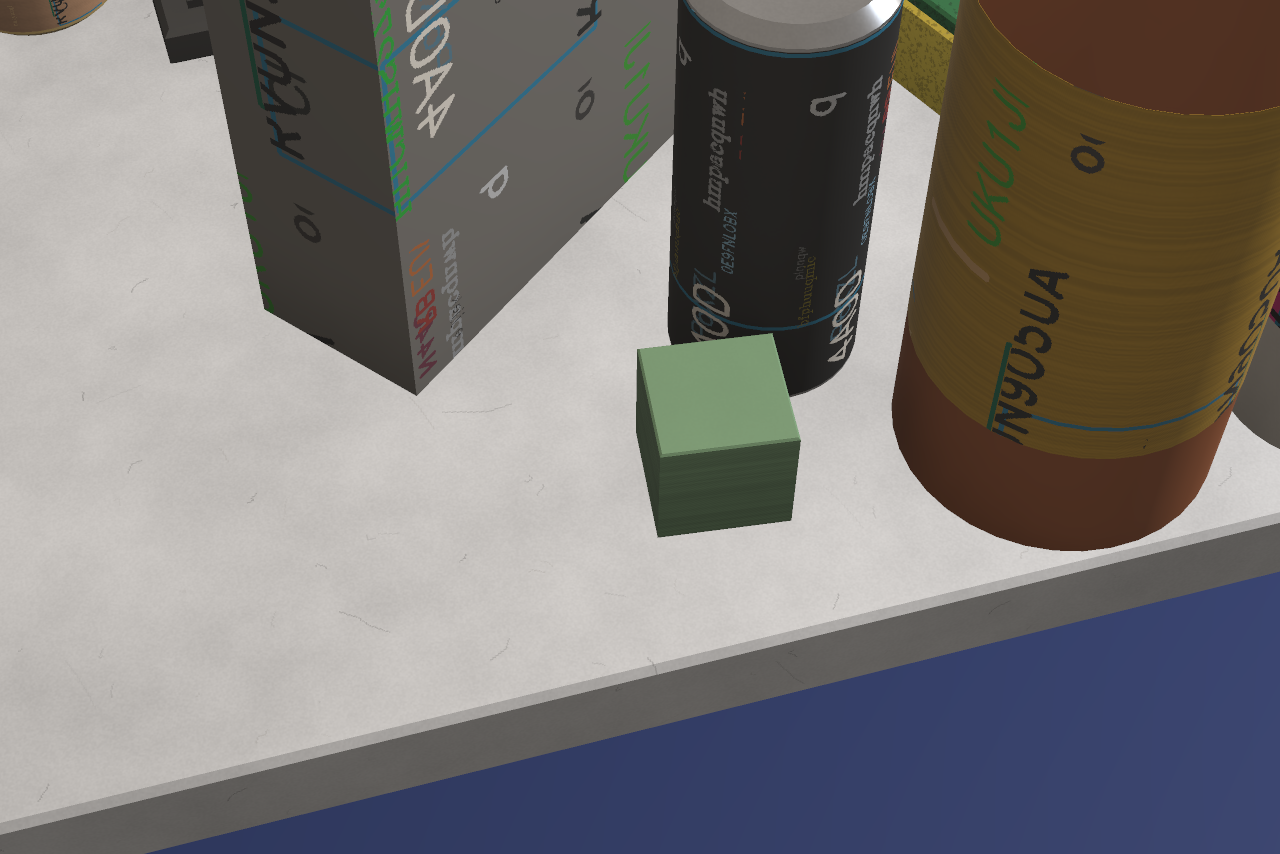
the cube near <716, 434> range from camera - 0.515 m.
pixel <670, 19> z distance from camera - 0.592 m.
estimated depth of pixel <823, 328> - 0.546 m.
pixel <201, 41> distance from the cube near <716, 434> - 0.237 m.
